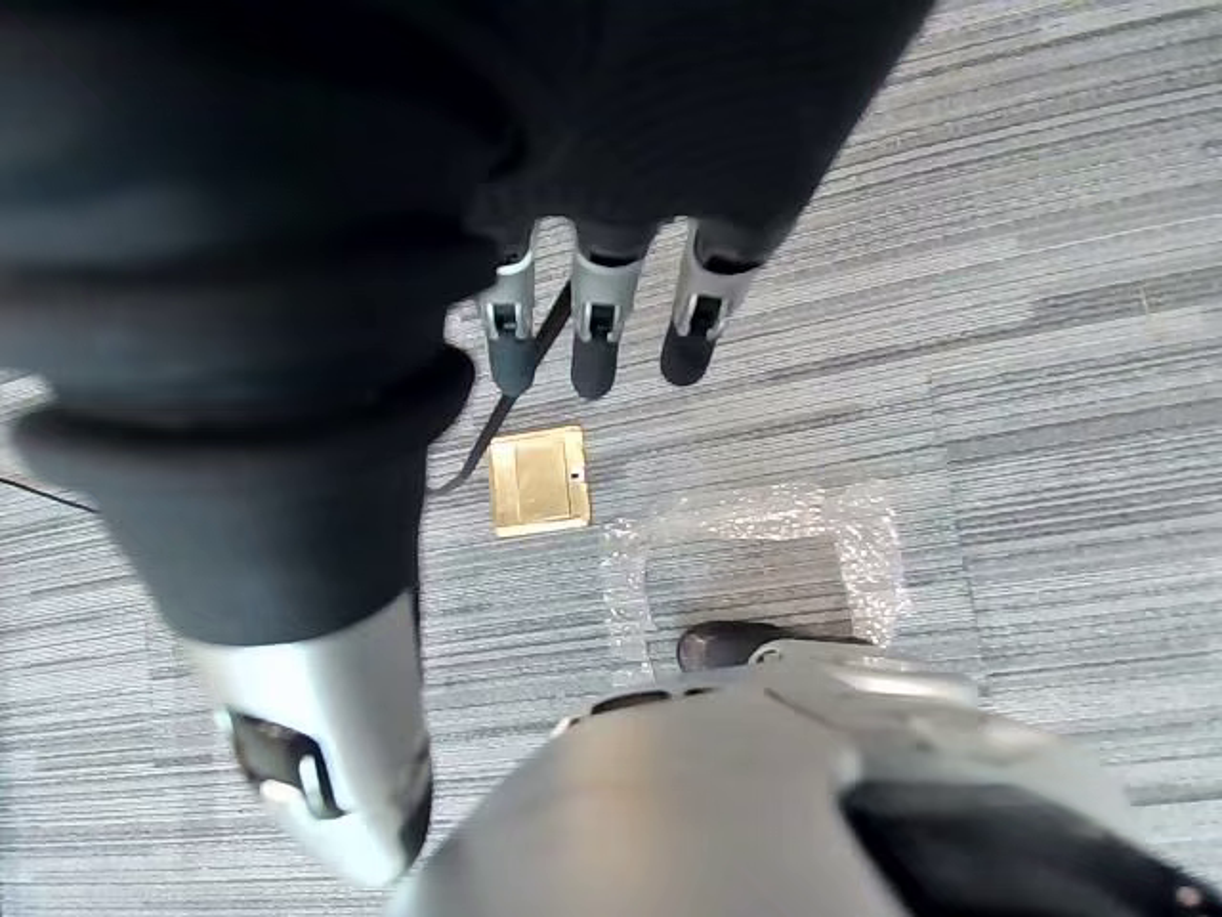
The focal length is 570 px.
Does the brass plate seen at column 537, row 469 surpass 50mm in width?
Yes
